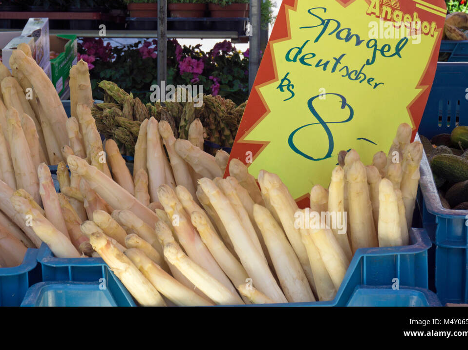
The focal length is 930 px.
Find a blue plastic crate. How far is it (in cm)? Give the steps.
Pixel: (357, 276)
Endpoints: (30, 295), (427, 270)
Apparent size = √((427 − 30)² + (295 − 270)²) = 398 px
Physical size ≈ 39.8 cm
Distance from the camera = focal length × physical size / apparent size = 930 × 39.8 / 398 = 93.0 cm
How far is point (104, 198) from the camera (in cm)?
104.1
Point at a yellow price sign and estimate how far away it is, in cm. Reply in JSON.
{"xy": [339, 67], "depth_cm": 108.4}
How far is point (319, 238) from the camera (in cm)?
92.4
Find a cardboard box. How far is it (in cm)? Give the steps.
Pixel: (62, 62)
Endpoints: (60, 98), (65, 34)
Apparent size = √((65 − 60)² + (98 − 34)²) = 64 px
Physical size ≈ 12.9 cm
Distance from the camera = focal length × physical size / apparent size = 930 × 12.9 / 64 = 187.5 cm
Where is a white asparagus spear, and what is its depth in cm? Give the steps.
Pixel: (286, 217)
Endpoints: (265, 171), (315, 290)
Apparent size = √((315 − 265)² + (290 − 171)²) = 129 px
Physical size ≈ 13.2 cm
Distance from the camera = focal length × physical size / apparent size = 930 × 13.2 / 129 = 95.2 cm
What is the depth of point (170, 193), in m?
0.95
